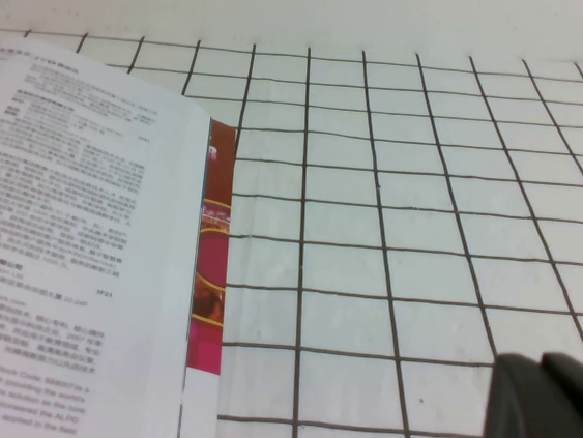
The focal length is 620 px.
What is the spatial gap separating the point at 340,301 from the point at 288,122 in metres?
0.18

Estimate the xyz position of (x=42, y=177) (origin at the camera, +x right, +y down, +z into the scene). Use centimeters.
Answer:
(-13.0, -2.2, 32.7)

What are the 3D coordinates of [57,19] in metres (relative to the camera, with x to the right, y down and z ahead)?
(-0.201, -0.172, 0.541)

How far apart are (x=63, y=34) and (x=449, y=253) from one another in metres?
0.38

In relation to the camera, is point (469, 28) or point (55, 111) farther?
point (469, 28)

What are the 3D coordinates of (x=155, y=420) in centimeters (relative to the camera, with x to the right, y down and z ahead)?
(-5.4, 8.0, 24.4)

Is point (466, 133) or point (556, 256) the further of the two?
point (466, 133)

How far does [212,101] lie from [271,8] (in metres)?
0.12

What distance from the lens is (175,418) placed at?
245mm

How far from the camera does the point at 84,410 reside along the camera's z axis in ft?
0.81

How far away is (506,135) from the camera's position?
1.545 feet

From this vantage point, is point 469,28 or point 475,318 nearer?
point 475,318

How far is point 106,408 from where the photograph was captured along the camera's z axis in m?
0.25

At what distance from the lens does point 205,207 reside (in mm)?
358

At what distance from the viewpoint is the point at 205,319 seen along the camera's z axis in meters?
0.29

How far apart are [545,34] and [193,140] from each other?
34.0 cm

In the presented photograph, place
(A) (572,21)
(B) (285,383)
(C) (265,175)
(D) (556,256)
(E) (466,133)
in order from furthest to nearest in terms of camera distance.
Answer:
(A) (572,21) > (E) (466,133) > (C) (265,175) > (D) (556,256) > (B) (285,383)

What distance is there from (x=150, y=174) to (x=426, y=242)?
0.548 ft

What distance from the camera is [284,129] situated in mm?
454

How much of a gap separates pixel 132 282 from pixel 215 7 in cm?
31.3

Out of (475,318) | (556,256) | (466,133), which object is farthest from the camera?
(466,133)

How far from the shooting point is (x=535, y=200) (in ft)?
1.34

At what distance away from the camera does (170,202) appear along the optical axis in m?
0.35
